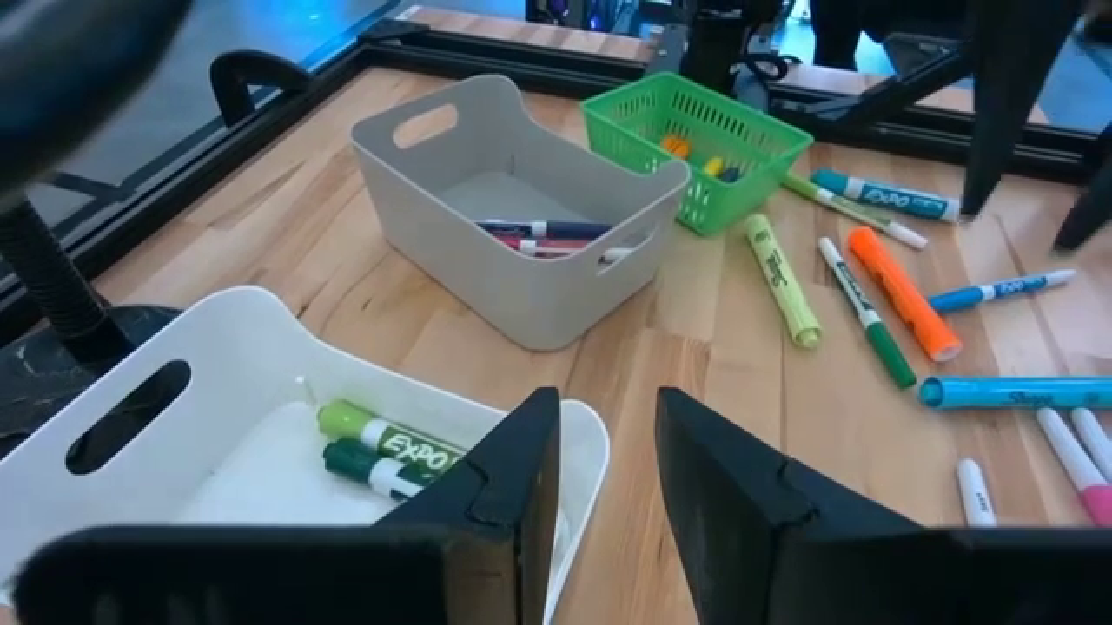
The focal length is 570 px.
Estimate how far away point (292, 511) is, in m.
0.27
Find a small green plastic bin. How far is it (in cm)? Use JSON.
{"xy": [657, 106], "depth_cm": 50.9}
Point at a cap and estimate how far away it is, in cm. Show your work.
Location: (341, 417)
Edge pixels: (318, 420), (369, 420)
Size in the image = 369 − 318 = 51 px
Actual size ≈ 2.6 cm
Distance from the camera = focal length × actual size ÷ size in the image = 570 × 2.6 ÷ 51 = 29.1 cm
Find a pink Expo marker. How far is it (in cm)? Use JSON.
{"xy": [1083, 466], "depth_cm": 29.2}
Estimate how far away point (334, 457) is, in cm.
27.1
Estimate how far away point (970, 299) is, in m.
0.38
